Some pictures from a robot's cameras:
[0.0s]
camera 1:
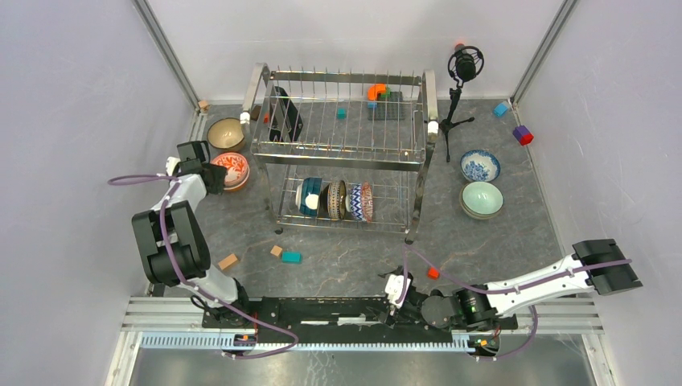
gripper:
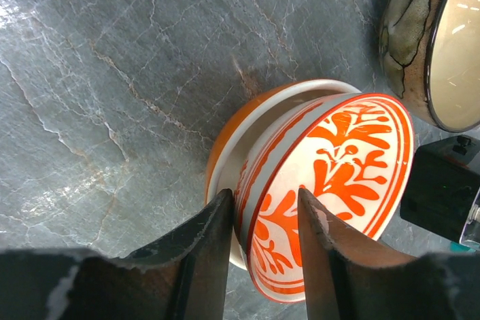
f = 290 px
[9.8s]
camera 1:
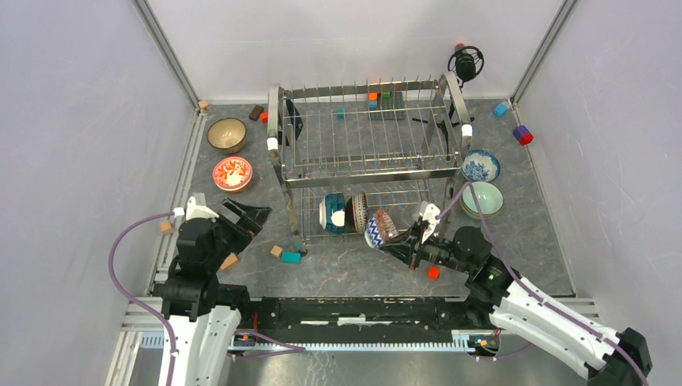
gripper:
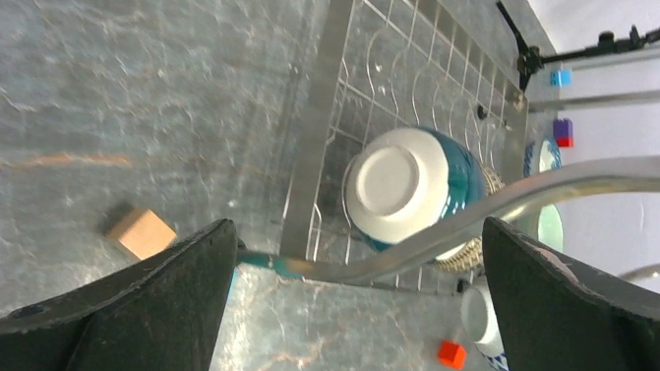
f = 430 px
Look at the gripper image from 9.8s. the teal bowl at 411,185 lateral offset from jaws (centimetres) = right: 4
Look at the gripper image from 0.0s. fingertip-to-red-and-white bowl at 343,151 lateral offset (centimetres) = right: 5
